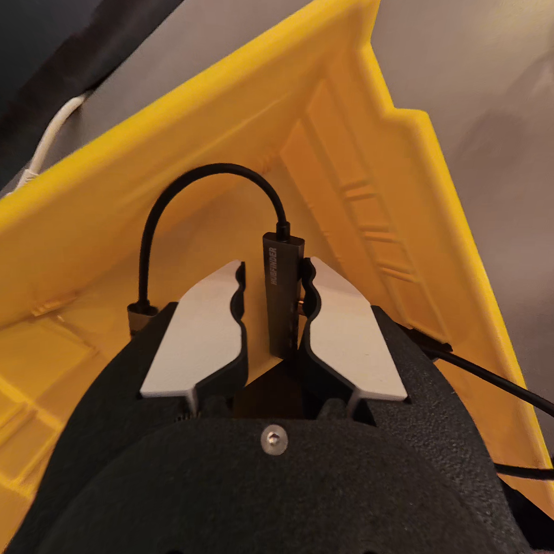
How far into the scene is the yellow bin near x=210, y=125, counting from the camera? roughly 71 mm
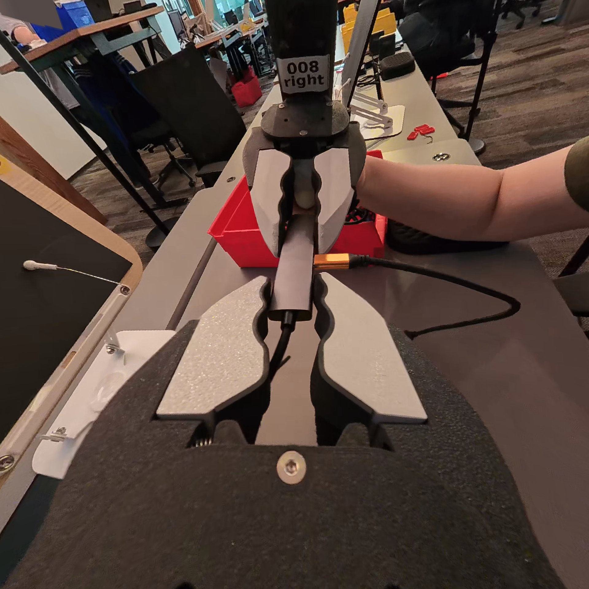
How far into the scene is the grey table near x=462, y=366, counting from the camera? roughly 295 mm
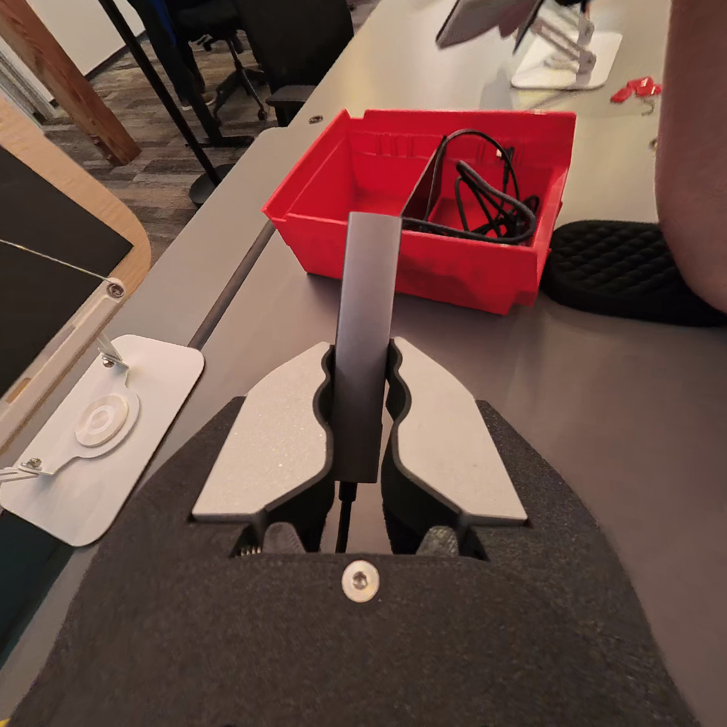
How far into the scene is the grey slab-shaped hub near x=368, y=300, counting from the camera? roughly 122 mm
